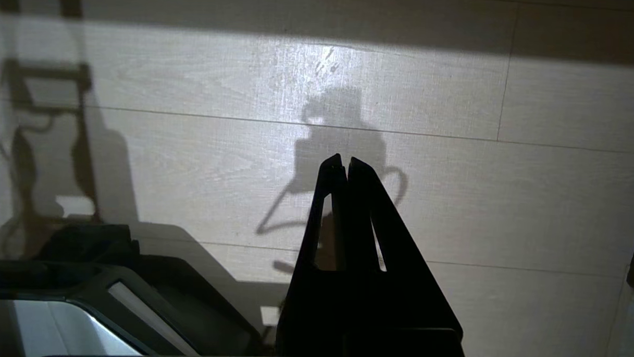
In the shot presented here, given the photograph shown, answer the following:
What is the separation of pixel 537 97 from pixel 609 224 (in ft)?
0.779

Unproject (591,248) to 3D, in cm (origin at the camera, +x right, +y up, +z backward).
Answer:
(43.8, -11.2, -52.6)

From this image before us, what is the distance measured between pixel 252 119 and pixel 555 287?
553 millimetres

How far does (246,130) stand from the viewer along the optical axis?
50.3 cm

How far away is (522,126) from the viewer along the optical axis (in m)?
0.497

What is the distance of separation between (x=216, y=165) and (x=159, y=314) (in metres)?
0.230

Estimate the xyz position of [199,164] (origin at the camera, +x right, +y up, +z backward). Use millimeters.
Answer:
(-178, 21, -512)

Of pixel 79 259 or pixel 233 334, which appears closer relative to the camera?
pixel 79 259

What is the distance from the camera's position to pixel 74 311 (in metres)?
0.286

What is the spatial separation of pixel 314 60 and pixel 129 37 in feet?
0.883

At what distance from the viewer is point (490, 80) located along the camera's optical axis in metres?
0.487

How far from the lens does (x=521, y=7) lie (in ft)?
1.542

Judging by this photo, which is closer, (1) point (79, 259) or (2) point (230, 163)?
(1) point (79, 259)

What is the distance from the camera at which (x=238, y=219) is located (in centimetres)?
52.4

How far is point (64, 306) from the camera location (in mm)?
285

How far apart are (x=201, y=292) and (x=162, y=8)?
43.3cm

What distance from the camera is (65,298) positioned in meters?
0.287

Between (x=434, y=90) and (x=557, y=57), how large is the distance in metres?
0.184

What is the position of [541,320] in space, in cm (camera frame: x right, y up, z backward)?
(37.2, -23.6, -54.6)

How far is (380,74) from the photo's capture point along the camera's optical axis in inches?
19.20
